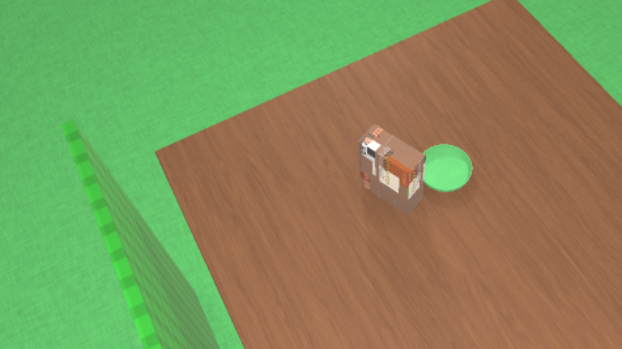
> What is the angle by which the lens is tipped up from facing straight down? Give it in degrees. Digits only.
32
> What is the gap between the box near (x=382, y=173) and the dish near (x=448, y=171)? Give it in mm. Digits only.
19
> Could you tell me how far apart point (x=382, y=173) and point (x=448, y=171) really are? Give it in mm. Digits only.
148
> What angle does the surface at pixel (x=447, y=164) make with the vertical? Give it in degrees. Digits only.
90
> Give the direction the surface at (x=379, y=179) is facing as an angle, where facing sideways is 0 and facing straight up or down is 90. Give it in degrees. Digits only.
0
